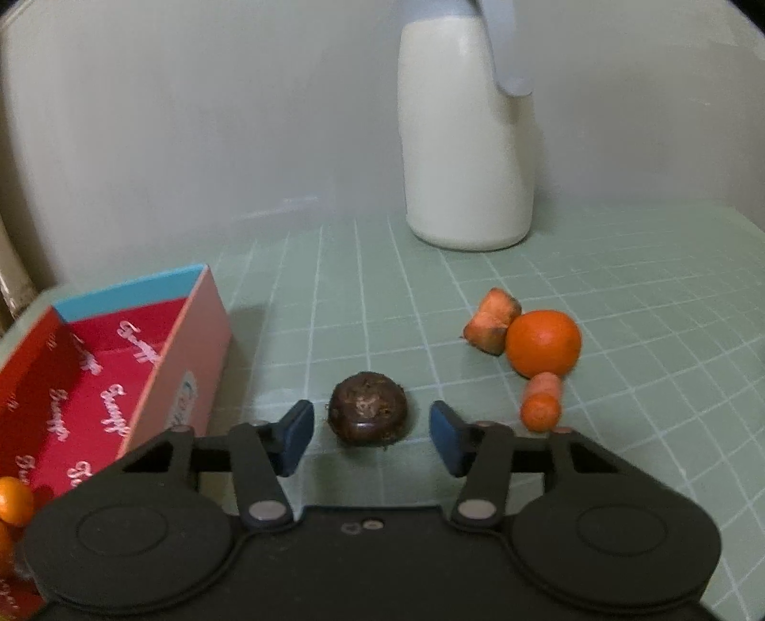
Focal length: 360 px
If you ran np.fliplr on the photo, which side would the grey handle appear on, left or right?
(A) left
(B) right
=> A
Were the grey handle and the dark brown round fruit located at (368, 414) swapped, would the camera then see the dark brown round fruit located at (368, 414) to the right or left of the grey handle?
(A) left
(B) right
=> B
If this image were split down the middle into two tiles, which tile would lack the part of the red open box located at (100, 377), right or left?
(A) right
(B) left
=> A
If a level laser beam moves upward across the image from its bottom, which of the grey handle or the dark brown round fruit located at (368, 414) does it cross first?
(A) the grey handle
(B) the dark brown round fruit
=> B
